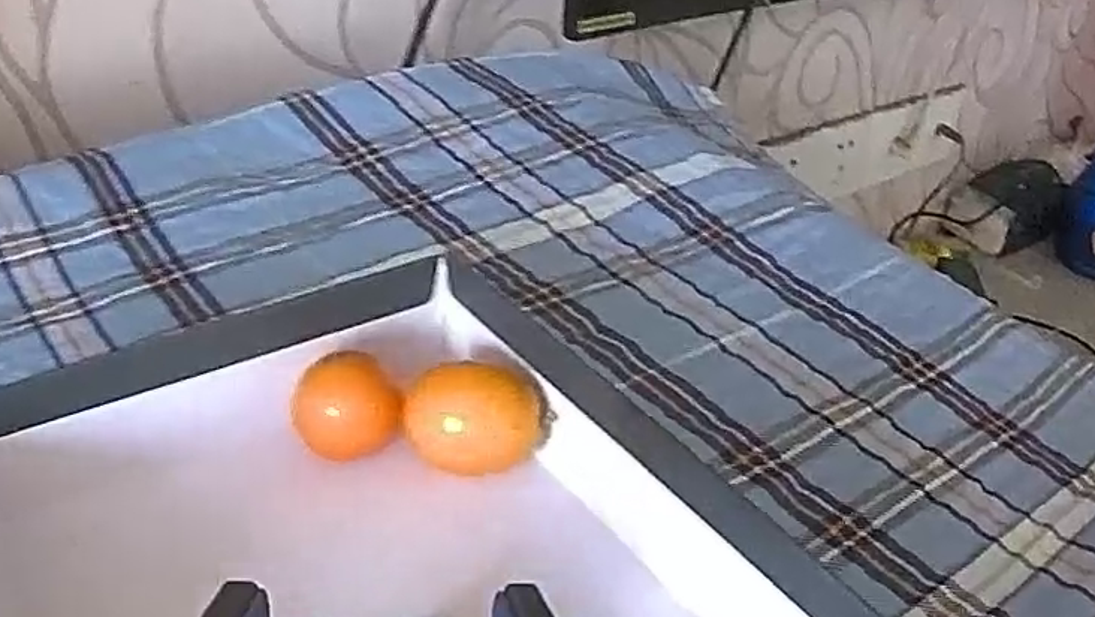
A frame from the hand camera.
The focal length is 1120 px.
**Where along the depth axis is the small orange seen at <471, 420>, counting from the camera?**
30.3 centimetres

**With the gripper opened to 6.6 centimetres, will the small orange seen at <471, 420> fit between the fingers? Yes or no?**
yes

